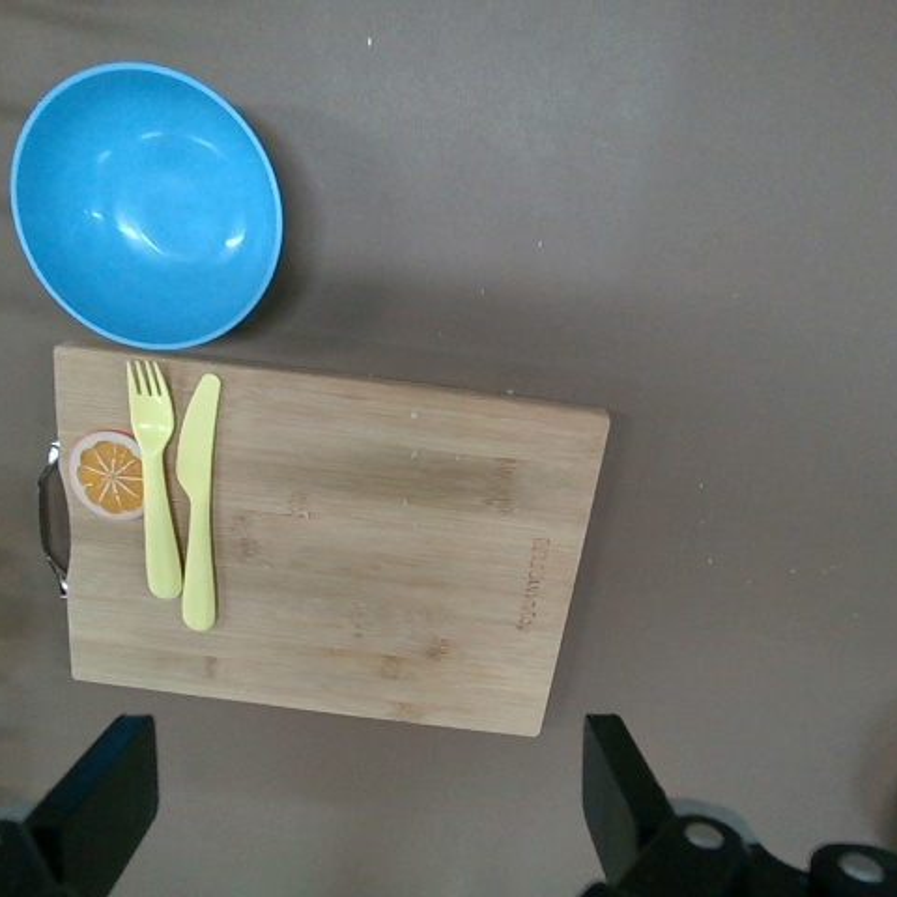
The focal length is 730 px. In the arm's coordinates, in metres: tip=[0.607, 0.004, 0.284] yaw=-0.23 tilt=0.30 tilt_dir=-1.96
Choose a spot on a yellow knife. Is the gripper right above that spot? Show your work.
Yellow knife: pixel (197, 440)
Going straight down, the gripper lands at: (420, 383)
Gap right in the picture ≈ -0.134 m
Gap up in the picture ≈ -0.031 m
Picture right, in the arm's axes = (cos(yaw), sin(yaw)) = (cos(-0.23), sin(-0.23)) = (0.974, -0.228)
Picture up, in the arm's axes = (-sin(yaw), cos(yaw)) = (0.228, 0.974)
Move = gap right × picture right + gap up × picture up = -0.134 × (0.974, -0.228) + (-0.031) × (0.228, 0.974) = (-0.138, 0.000) m
Goal = tip + move = (0.607, 0.004) + (-0.138, 0.000) = (0.469, 0.004) m
Distance to move = √((-0.138)² + 0.000²) = 0.138 m
Lined up (within 0.02 m)? 0.138 ≥ 0.02, so no
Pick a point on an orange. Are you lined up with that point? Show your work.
Orange: pixel (105, 458)
Going straight down, the gripper lands at: (420, 383)
Gap right in the picture ≈ -0.193 m
Gap up in the picture ≈ -0.043 m
Picture right, in the arm's axes = (cos(yaw), sin(yaw)) = (cos(-0.23), sin(-0.23)) = (0.974, -0.228)
Picture up, in the arm's axes = (-sin(yaw), cos(yaw)) = (0.228, 0.974)
Move = gap right × picture right + gap up × picture up = -0.193 × (0.974, -0.228) + (-0.043) × (0.228, 0.974) = (-0.198, 0.002) m
Goal = tip + move = (0.607, 0.004) + (-0.198, 0.002) = (0.409, 0.006) m
Distance to move = √((-0.198)² + 0.002²) = 0.198 m
Lined up (within 0.02 m)? 0.198 ≥ 0.02, so no
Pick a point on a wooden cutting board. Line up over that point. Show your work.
Wooden cutting board: pixel (400, 522)
Going straight down, the gripper lands at: (420, 383)
Gap right in the picture ≈ -0.013 m
Gap up in the picture ≈ -0.087 m
Picture right, in the arm's axes = (cos(yaw), sin(yaw)) = (cos(-0.23), sin(-0.23)) = (0.974, -0.228)
Picture up, in the arm's axes = (-sin(yaw), cos(yaw)) = (0.228, 0.974)
Move = gap right × picture right + gap up × picture up = -0.013 × (0.974, -0.228) + (-0.087) × (0.228, 0.974) = (-0.032, -0.082) m
Goal = tip + move = (0.607, 0.004) + (-0.032, -0.082) = (0.575, -0.078) m
Distance to move = √((-0.032)² + (-0.082)²) = 0.088 m
Lined up to begin with (within 0.02 m)? 0.088 ≥ 0.02, so no
